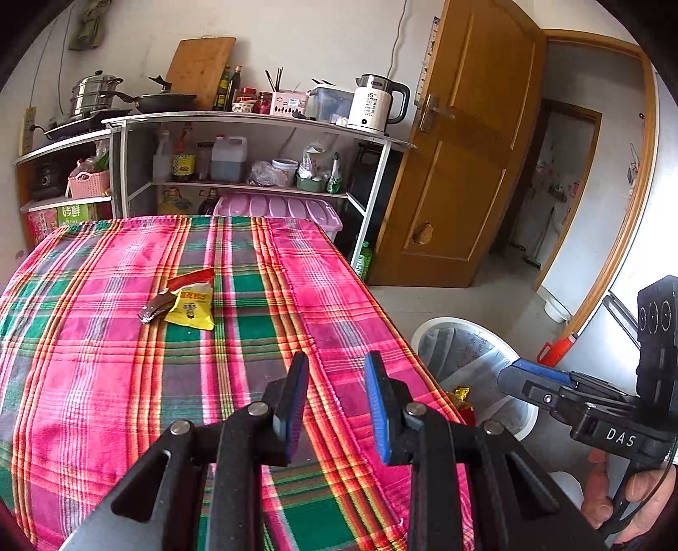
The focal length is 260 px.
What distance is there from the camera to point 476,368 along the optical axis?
1.392 feet

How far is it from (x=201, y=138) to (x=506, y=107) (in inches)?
60.51

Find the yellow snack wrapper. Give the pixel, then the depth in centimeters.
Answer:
(191,307), 23.3 centimeters

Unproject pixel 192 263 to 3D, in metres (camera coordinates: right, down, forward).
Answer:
(-0.194, -0.038, 0.316)

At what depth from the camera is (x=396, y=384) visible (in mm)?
93

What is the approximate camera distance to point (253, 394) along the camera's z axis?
194 millimetres

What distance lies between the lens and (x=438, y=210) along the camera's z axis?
46.31 inches

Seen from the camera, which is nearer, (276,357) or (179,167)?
(276,357)

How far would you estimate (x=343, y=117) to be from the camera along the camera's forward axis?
938 mm

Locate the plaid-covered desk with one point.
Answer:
(106, 373)

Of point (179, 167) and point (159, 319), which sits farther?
point (179, 167)

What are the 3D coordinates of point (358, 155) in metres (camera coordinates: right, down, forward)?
(0.123, -0.705, 1.222)

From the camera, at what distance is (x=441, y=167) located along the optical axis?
3.394ft

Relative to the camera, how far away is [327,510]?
0.128 m

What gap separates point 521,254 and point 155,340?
3591 millimetres

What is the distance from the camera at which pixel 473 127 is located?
92.7 cm

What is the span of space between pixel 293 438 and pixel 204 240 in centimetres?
37.4

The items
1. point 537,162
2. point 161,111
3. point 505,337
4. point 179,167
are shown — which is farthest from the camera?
point 537,162

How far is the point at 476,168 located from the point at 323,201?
0.823 metres
